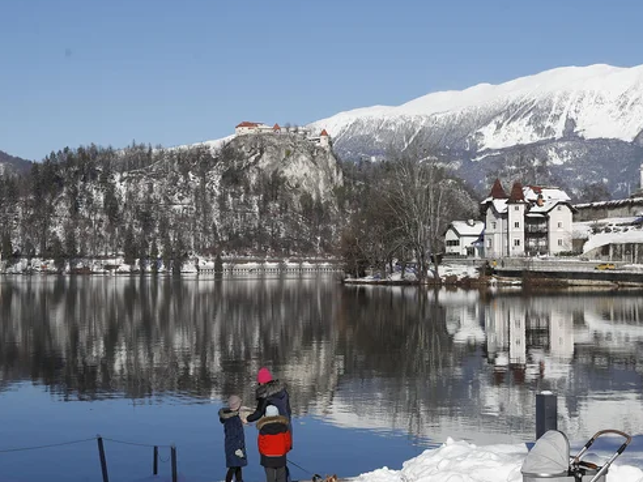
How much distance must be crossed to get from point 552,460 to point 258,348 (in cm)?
3106

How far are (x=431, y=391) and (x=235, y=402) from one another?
556 inches

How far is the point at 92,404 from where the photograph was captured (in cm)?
2783

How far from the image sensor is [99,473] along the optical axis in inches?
747

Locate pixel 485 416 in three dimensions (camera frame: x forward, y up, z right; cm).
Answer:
(2370, -439, 411)

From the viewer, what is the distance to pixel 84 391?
99.6 ft

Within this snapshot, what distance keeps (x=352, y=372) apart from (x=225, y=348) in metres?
10.3

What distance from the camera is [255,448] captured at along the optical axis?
2117 centimetres

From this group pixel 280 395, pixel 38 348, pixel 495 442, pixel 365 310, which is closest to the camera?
pixel 280 395

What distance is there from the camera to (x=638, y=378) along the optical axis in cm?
3031

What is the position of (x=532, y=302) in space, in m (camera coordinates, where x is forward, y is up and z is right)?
(70.29, -4.57, 15.68)

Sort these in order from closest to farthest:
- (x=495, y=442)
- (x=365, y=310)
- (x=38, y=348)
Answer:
(x=495, y=442), (x=38, y=348), (x=365, y=310)

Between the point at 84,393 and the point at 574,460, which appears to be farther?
the point at 84,393

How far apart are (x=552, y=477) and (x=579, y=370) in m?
22.8

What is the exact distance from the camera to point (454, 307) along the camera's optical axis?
66403mm

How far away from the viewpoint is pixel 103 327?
176ft

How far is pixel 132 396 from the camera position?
94.7ft

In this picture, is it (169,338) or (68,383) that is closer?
(68,383)

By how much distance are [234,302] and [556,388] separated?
52248 mm

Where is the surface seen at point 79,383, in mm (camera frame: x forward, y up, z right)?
(32080, -4856, -8265)

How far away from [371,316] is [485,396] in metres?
31.2

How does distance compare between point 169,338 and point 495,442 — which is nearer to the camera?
point 495,442

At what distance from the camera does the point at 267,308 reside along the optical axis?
6838cm
